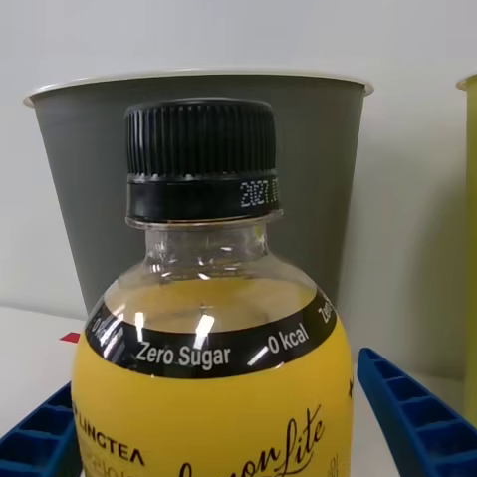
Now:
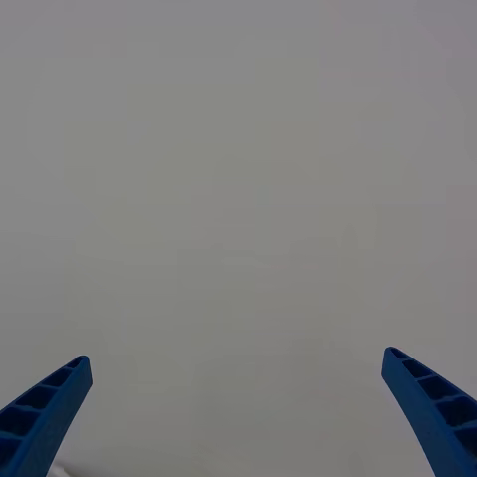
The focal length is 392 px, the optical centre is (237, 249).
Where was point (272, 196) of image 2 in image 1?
out of view
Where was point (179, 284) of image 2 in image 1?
out of view
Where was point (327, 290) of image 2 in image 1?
out of view
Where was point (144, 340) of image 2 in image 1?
out of view
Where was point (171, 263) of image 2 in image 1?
out of view
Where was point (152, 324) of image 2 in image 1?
out of view
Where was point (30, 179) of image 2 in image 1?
out of view
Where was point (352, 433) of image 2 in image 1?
out of view
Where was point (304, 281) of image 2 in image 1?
out of view
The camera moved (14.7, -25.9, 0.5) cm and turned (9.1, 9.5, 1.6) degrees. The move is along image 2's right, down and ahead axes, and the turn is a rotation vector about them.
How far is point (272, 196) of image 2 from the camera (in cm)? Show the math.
Match in image 1: out of view, so can't triangulate
Estimated depth: about 27.0 cm
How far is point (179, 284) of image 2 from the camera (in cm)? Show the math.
Match in image 1: out of view, so can't triangulate
Estimated depth: about 29.1 cm
